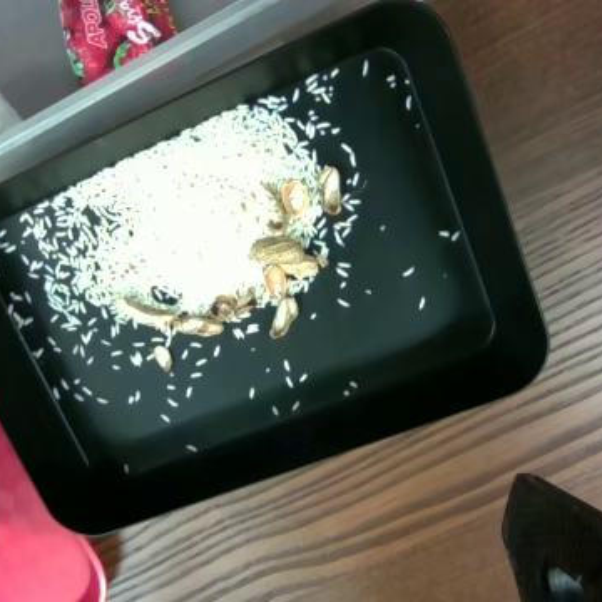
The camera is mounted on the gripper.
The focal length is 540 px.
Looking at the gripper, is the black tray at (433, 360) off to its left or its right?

right

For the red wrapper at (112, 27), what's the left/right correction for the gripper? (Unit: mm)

left by 64

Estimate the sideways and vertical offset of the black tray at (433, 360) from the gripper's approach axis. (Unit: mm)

right by 102, then down by 81

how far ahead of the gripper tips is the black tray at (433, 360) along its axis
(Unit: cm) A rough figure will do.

18

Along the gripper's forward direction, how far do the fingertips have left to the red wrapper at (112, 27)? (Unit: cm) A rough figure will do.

22

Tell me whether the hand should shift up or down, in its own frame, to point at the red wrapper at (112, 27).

up

